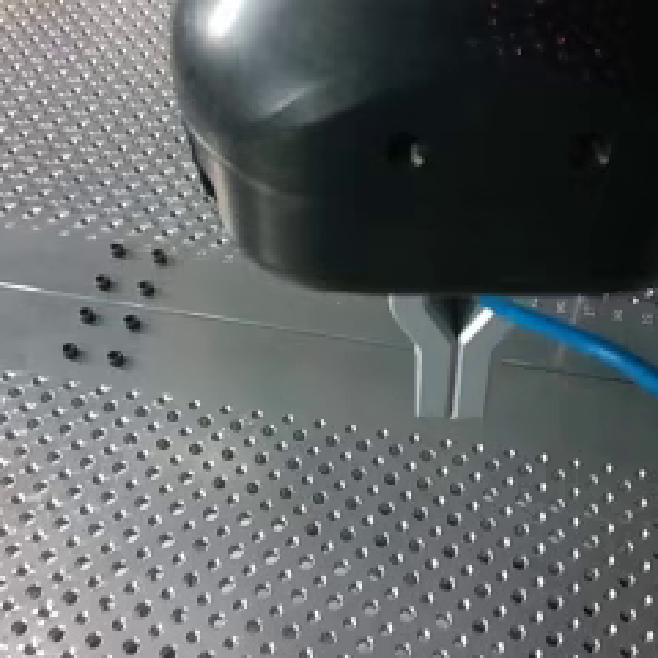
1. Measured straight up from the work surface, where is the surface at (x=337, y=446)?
about 0.0 inches
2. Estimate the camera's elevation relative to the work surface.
about 17.7 inches
